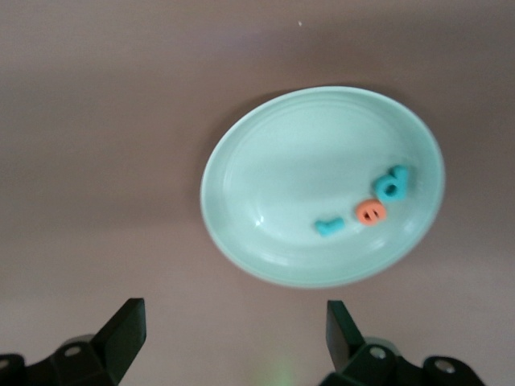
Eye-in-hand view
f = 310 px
the plate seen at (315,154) distance to camera:
26 cm
the plate left or right of hand:
right
up-down alignment to the plate, tool frame:
8 cm up
